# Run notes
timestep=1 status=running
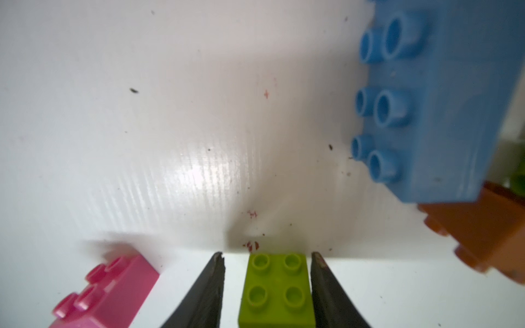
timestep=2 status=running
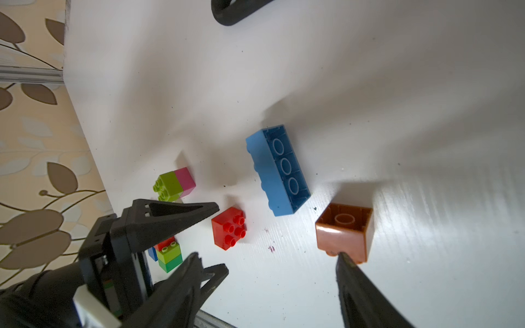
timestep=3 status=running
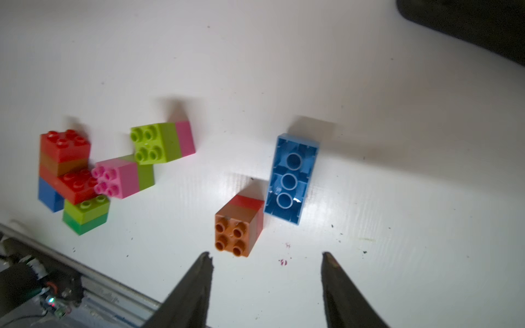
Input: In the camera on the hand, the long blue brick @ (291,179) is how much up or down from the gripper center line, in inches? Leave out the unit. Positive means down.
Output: -0.5
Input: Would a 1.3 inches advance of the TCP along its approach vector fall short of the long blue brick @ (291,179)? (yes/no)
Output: yes
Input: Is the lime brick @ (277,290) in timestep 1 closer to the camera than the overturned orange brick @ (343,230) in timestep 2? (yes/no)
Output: yes
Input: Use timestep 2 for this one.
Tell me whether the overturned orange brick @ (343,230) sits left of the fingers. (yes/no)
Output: no
